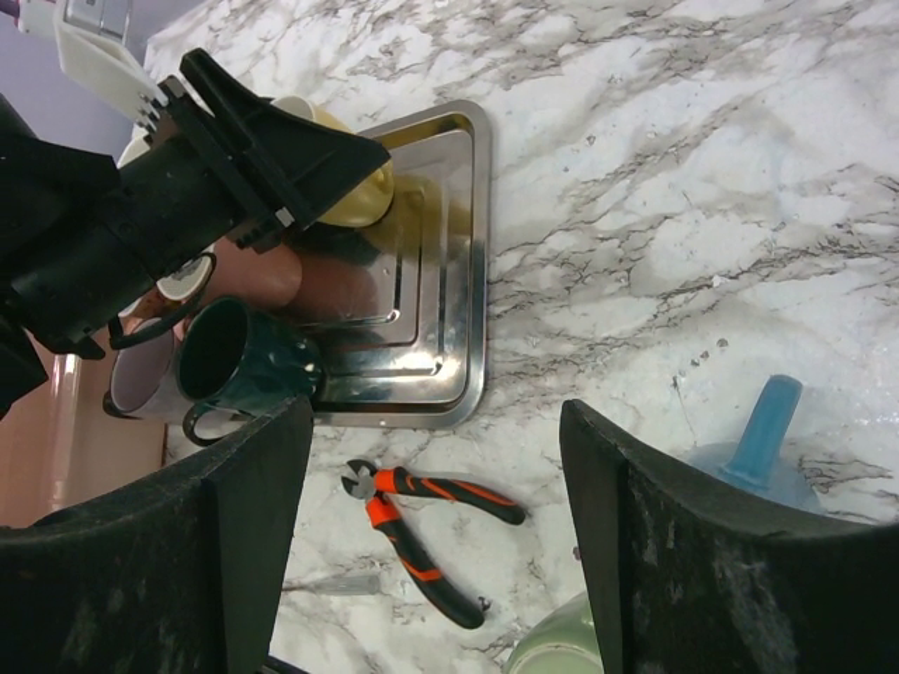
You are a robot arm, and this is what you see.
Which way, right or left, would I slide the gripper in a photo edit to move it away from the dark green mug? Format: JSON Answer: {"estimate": "right"}
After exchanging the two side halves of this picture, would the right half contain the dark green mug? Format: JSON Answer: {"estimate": "yes"}
